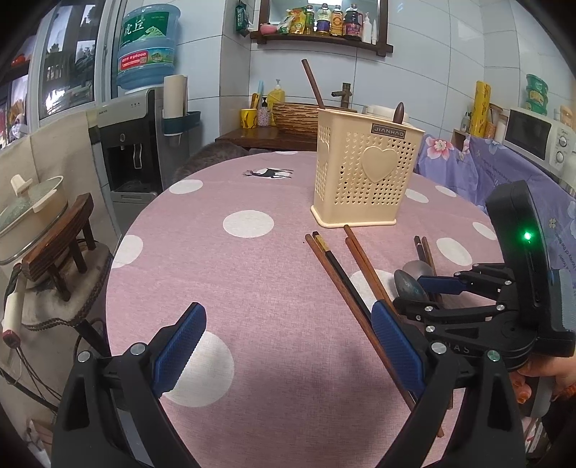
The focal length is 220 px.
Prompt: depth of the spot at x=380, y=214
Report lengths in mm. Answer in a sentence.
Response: The spot at x=380, y=214 is at a depth of 305 millimetres.

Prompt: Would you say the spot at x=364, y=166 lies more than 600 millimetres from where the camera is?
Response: nope

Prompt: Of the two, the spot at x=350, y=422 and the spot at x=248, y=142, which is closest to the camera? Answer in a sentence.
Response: Out of the spot at x=350, y=422 and the spot at x=248, y=142, closest to the camera is the spot at x=350, y=422.

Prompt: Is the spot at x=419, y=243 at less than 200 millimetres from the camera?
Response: nope

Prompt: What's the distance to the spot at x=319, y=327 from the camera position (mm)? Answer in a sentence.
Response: In camera coordinates, the spot at x=319, y=327 has a depth of 176 millimetres.

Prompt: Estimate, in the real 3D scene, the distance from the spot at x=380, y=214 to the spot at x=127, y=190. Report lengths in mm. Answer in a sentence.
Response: Between the spot at x=380, y=214 and the spot at x=127, y=190, the distance is 944 millimetres.

